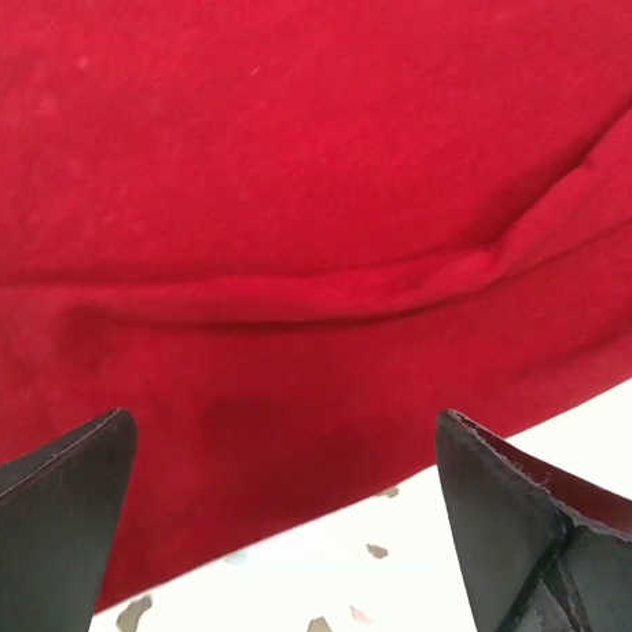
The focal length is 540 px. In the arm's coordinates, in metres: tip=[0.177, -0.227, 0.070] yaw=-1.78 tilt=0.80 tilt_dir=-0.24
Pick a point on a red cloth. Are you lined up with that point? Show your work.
Red cloth: pixel (286, 230)
Going straight down, the gripper lands at: (284, 391)
Error right in the image ≈ 0.000 m
Error up in the image ≈ 0.061 m
Image right, in the arm's axes = (cos(yaw), sin(yaw)) = (cos(-1.78), sin(-1.78)) = (-0.208, -0.978)
Image up, in the arm's axes = (-sin(yaw), cos(yaw)) = (0.978, -0.208)
Move = error right × image right + error up × image up = 0.000 × (-0.208, -0.978) + 0.061 × (0.978, -0.208) = (0.060, -0.013) m
New position = tip + move = (0.177, -0.227) + (0.060, -0.013) = (0.237, -0.240) m
Length of the move = √(0.060² + (-0.013)²) = 0.061 m
Lined up (within 0.02 m)? 0.061 ≥ 0.02, so no
